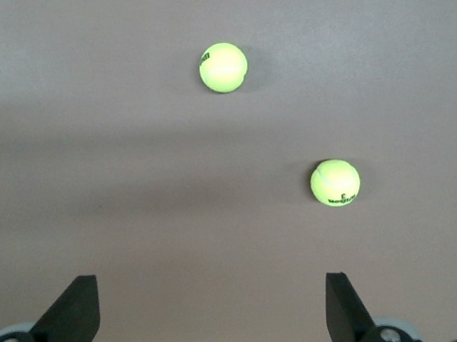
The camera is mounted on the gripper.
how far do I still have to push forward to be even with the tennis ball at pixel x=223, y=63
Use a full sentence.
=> In the pointing direction, the distance still to close between the jaws and the tennis ball at pixel x=223, y=63 is 36.9 centimeters.
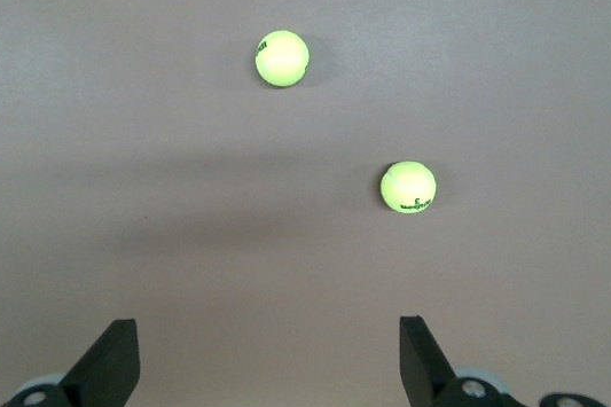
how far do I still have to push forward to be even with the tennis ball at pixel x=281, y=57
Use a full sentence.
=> In the pointing direction, the distance still to close between the jaws and the tennis ball at pixel x=281, y=57 is 38.6 centimeters.
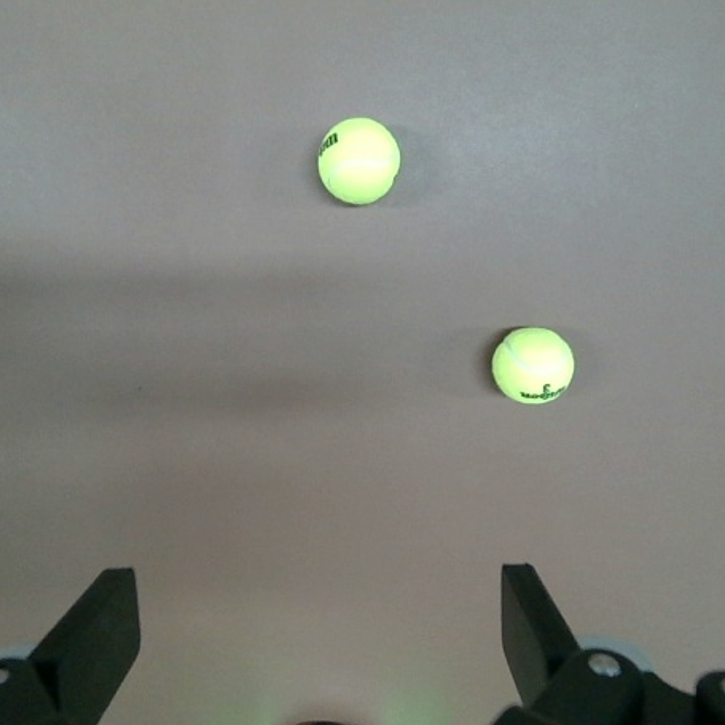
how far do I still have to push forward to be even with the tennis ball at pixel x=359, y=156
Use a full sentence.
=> In the pointing direction, the distance still to close between the jaws and the tennis ball at pixel x=359, y=156 is 33.8 centimeters.
